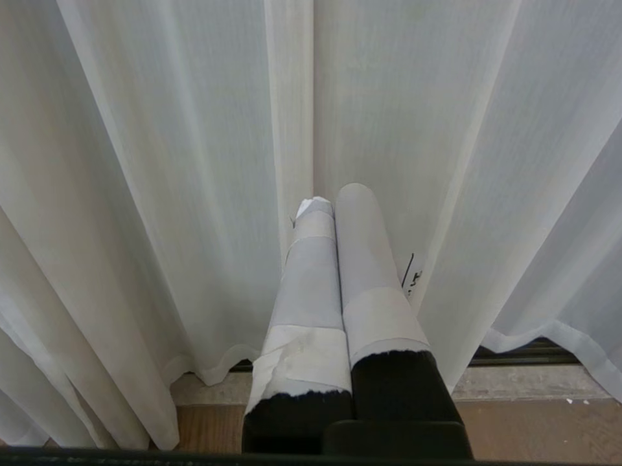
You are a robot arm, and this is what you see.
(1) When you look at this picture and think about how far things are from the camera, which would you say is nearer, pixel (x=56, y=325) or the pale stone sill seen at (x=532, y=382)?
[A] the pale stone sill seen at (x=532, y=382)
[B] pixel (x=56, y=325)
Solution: [B]
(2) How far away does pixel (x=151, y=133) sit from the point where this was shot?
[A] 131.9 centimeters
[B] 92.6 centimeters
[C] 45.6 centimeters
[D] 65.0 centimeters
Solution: [C]
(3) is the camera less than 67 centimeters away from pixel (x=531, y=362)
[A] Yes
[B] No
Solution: [B]
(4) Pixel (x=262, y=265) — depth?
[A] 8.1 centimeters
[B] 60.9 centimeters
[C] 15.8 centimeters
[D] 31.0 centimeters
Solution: [B]
